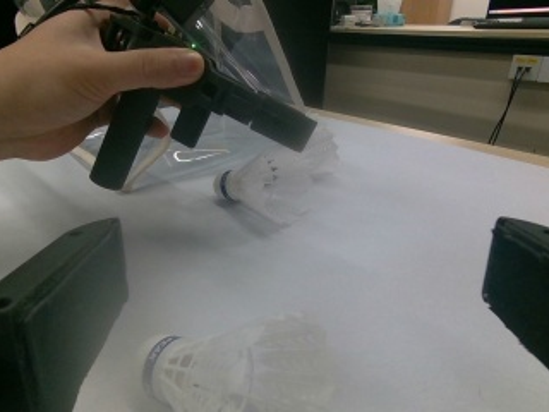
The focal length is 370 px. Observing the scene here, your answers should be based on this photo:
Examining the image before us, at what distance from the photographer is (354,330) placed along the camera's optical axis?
0.19m

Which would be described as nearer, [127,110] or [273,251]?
[127,110]

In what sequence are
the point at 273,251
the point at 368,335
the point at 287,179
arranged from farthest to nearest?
the point at 287,179 → the point at 273,251 → the point at 368,335

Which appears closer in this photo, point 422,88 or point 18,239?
point 18,239

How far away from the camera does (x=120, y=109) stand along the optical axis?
0.742 feet

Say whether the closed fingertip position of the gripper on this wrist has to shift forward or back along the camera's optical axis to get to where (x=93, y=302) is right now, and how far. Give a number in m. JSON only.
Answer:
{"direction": "back", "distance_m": 0.037}

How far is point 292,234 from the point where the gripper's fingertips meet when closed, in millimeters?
162

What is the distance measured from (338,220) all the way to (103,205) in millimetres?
201

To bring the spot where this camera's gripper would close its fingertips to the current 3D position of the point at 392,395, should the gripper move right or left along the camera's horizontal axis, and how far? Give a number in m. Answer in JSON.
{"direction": "right", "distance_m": 0.042}

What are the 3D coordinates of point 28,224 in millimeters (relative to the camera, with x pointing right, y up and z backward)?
(-196, -14, -293)

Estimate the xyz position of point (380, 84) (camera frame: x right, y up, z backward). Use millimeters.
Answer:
(459, 527, -1624)

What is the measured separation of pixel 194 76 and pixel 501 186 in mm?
291

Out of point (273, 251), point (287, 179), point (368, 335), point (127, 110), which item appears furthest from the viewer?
point (287, 179)

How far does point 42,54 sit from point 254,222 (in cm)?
17.3

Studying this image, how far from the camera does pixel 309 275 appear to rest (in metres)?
0.23

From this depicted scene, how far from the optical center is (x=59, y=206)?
318mm

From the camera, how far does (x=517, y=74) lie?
1242 millimetres

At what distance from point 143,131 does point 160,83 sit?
0.146 ft

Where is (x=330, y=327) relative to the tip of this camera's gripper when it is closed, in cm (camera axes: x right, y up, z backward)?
(2.1, -5.6, -8.1)

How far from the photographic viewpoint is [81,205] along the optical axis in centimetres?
32.2

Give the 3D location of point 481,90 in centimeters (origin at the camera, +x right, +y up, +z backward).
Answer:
(74.7, 41.9, -134.7)

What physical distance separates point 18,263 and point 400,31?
154.0cm

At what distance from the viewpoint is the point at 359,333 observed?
0.19 meters

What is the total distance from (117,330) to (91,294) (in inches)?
5.37

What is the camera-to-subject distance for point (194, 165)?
39.9 cm

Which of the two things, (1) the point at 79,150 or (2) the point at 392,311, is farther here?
(1) the point at 79,150

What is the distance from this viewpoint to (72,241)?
77 millimetres
